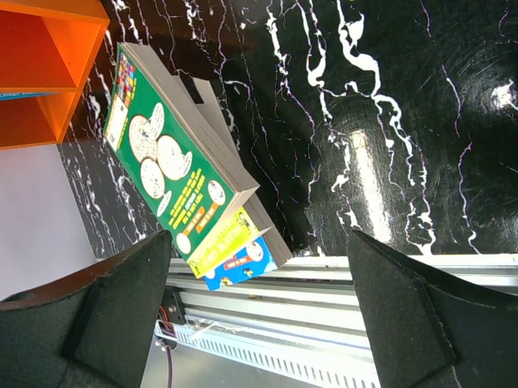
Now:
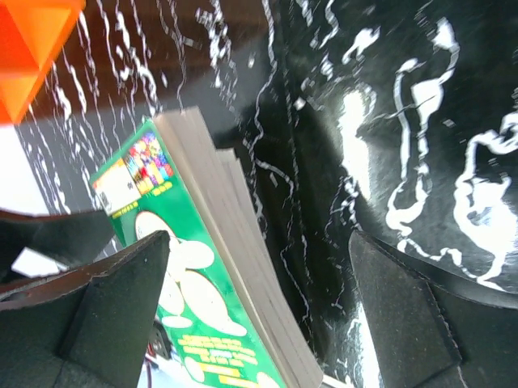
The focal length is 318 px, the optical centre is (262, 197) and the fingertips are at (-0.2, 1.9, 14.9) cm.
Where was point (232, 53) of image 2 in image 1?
[200, 11]
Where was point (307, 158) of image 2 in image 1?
[254, 62]
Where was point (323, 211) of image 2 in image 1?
[270, 96]
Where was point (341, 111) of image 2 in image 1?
[266, 17]
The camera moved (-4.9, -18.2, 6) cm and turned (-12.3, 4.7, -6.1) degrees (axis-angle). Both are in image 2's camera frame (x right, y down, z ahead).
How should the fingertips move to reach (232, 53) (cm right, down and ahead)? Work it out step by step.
In image 1: (200, 11)
Lens distortion: small
Without the rotation = (200, 11) rotated by (12.3, -4.7, 6.1) degrees = (187, -109)
Shift in y = -109 - 53 = -162 px
Pixels from centre = -109 - 197 = -306 px
Depth = (focal length × move down - pixels from centre × move ahead) / shift = (318 × (-18.2) - (-306) × 6) / (-162) = (-5787.6 - (-1836)) / (-162) = -3951.6 / (-162) = 24.4 cm
Right of the camera = (x - centre x) × depth / focal length = (232 - 262) × 24.4 / 318 = -2.3 cm
Down from the camera = (y - centre y) × depth / focal length = (53 - 197) × 24.4 / 318 = -11.0 cm
Offset = (right, down, depth) - fingertips = (-2.3, -11.0, 24.4) - (-0.2, 1.9, 14.9) = (-2.1, -12.9, 9.5) cm
Is that point where the fingertips would close? no
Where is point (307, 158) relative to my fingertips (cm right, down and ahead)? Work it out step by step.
In image 1: (254, 62)
Lens distortion: small
Without the rotation = (254, 62) rotated by (12.3, -4.7, 6.1) degrees = (245, -30)
Shift in y = -30 - 158 = -188 px
Pixels from centre = -30 - 197 = -227 px
Depth = (focal length × move down - pixels from centre × move ahead) / shift = (318 × (-18.2) - (-227) × 6) / (-188) = (-5787.6 - (-1362)) / (-188) = -4425.6 / (-188) = 23.5 cm
Right of the camera = (x - centre x) × depth / focal length = (307 - 262) × 23.5 / 318 = 3.3 cm
Down from the camera = (y - centre y) × depth / focal length = (158 - 197) × 23.5 / 318 = -2.9 cm
Offset = (right, down, depth) - fingertips = (3.3, -2.9, 23.5) - (-0.2, 1.9, 14.9) = (3.5, -4.8, 8.6) cm
Is that point where the fingertips would close? no
